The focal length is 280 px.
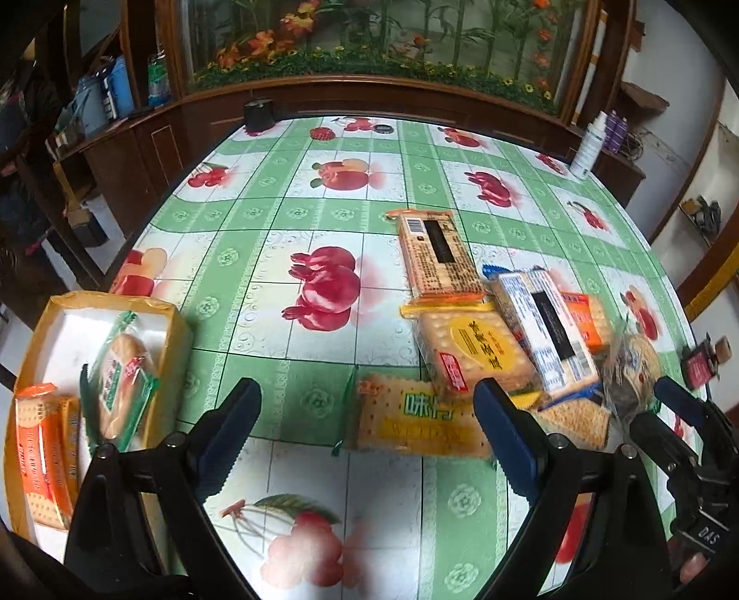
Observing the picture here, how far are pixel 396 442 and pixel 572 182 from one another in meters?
0.582

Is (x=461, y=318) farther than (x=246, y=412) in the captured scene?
Yes

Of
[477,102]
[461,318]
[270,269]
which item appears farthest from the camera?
[477,102]

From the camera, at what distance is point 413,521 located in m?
0.134

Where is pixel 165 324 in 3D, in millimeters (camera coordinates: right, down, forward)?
(-143, 14, 166)

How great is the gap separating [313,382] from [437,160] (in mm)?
362

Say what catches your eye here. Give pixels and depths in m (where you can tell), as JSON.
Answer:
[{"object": "yellow box", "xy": [173, 323], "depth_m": 0.157}, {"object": "green-wrapped round biscuit packet", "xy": [120, 381]}, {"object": "yellow cracker packet", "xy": [416, 423], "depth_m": 0.154}, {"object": "orange cracker packet", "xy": [39, 455]}, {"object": "table", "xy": [287, 217], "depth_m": 0.279}, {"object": "black strip", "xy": [441, 242], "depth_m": 0.238}]

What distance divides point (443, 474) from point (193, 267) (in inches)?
10.67

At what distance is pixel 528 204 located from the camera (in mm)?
336

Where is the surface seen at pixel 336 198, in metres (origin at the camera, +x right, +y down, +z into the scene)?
(-0.034, -0.120, 0.303)

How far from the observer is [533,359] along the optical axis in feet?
0.533

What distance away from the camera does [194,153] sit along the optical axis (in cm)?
103.5

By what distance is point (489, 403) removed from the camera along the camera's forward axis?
95mm

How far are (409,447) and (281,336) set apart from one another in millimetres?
119

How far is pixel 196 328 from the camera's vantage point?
0.653 ft

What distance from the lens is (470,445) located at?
0.479ft

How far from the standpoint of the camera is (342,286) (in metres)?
0.231

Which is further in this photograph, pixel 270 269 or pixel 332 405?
pixel 270 269
